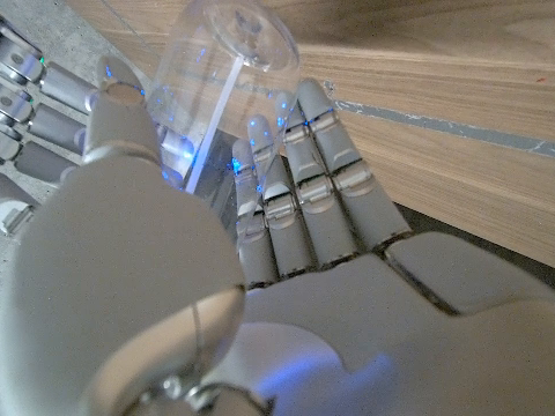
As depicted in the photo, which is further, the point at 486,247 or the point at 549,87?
the point at 486,247

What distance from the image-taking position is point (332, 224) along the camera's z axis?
10.4cm

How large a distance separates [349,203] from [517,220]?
1.119 feet

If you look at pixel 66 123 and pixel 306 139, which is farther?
pixel 66 123

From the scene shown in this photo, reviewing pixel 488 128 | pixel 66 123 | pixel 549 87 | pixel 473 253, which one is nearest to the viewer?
pixel 473 253

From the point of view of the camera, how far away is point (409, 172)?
1.217 feet

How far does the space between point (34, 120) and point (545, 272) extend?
592mm

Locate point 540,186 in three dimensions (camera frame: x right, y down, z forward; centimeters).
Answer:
(24.4, -1.8, 25.8)

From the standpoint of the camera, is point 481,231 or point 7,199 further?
point 481,231

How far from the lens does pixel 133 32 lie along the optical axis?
0.494 meters

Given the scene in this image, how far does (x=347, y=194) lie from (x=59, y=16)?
0.788 meters

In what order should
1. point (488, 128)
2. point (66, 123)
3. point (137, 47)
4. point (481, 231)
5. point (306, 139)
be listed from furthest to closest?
point (137, 47) > point (481, 231) > point (488, 128) > point (66, 123) > point (306, 139)

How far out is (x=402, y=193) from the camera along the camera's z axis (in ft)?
1.455

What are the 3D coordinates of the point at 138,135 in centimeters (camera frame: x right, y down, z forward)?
(-4.3, -2.0, 7.7)

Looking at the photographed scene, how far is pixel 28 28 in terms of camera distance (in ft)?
1.716

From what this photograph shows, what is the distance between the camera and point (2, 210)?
124 millimetres

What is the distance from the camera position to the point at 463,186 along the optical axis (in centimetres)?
32.9

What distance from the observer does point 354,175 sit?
109 millimetres

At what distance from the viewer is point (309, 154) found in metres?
0.120

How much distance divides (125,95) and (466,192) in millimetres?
380

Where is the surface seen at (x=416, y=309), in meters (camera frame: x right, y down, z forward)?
(0.032, 0.021, 0.061)

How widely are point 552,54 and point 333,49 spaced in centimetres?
14.5

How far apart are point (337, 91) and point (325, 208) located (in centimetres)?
23.0
